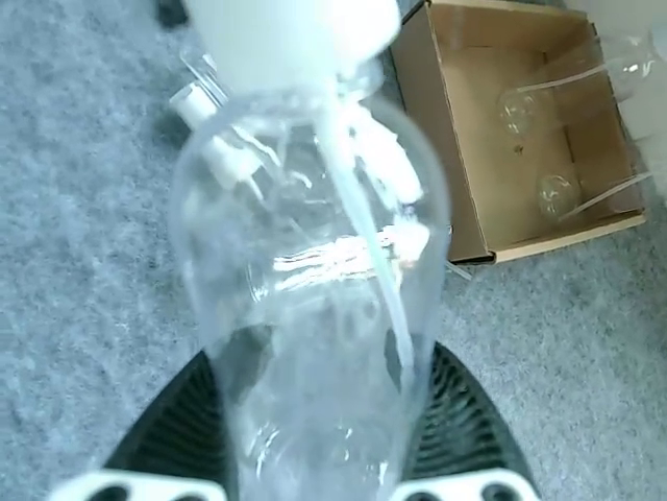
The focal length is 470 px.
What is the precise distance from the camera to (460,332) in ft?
0.95

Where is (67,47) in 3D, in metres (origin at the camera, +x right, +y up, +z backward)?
(-0.125, 0.091, -0.211)

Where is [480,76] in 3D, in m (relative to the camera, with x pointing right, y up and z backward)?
(0.097, 0.124, -0.336)

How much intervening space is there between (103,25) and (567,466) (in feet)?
1.23

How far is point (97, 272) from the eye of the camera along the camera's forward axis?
0.662ft

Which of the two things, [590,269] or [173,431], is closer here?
[173,431]

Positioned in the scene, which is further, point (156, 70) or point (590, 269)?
point (590, 269)

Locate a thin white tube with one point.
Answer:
(365,240)

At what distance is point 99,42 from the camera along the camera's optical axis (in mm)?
218

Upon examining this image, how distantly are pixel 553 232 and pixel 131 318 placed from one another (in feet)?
0.94

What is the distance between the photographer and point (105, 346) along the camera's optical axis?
0.20 m

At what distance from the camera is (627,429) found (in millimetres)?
353

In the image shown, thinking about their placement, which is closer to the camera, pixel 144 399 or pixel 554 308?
pixel 144 399

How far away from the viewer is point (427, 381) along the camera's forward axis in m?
0.10

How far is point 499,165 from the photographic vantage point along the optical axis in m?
0.33

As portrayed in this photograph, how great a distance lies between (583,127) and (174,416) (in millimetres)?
357

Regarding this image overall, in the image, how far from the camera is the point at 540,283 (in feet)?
1.10

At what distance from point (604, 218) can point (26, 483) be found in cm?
36.6
